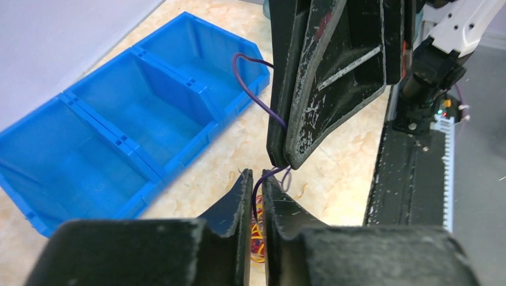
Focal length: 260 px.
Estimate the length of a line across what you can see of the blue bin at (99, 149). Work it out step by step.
Real size ≈ 45.4 cm
Edges: (19, 207), (257, 49)
Apparent size = √((257 − 19)² + (207 − 49)²) = 286 px
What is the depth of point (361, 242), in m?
0.03
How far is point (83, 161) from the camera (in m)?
0.50
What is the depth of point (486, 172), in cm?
47.1
